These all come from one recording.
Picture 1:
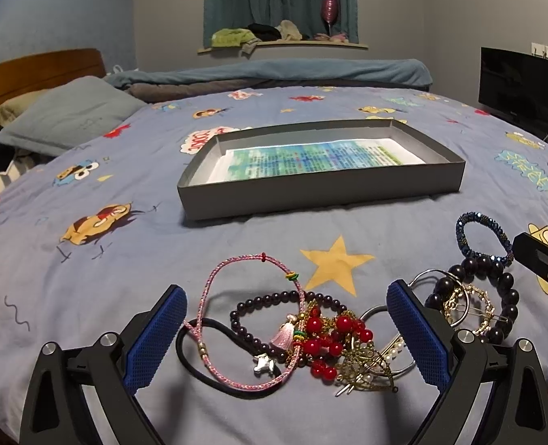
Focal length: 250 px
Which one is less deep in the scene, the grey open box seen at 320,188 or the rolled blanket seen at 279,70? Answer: The grey open box.
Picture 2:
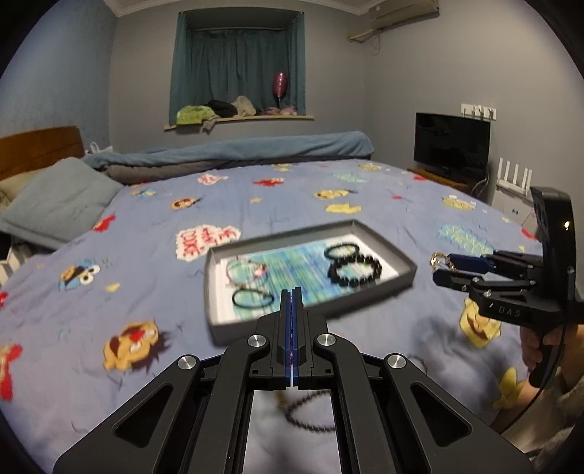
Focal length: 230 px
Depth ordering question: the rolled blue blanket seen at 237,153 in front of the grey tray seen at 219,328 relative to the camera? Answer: No.
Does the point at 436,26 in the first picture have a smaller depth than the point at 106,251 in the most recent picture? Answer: No.
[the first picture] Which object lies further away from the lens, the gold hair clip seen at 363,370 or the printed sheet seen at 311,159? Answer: The printed sheet.
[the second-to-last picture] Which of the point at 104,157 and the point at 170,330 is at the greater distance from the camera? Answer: The point at 104,157.
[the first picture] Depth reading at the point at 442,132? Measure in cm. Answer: 41 centimetres.
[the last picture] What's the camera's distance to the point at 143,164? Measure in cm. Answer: 98 centimetres.
